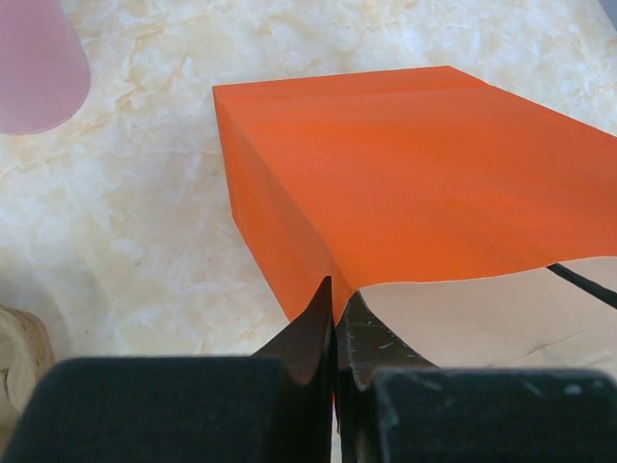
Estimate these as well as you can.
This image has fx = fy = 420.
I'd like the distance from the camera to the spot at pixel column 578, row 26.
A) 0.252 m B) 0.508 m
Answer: B
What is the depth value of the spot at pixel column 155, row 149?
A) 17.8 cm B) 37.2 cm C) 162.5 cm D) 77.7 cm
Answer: B
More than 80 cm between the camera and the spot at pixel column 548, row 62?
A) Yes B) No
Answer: B
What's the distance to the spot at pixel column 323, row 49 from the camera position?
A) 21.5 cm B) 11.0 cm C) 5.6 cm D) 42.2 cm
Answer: D
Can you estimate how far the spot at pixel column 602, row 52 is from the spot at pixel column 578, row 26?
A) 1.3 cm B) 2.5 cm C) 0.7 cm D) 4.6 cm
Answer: D
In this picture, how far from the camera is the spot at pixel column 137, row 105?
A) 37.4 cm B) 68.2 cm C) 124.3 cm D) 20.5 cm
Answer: A
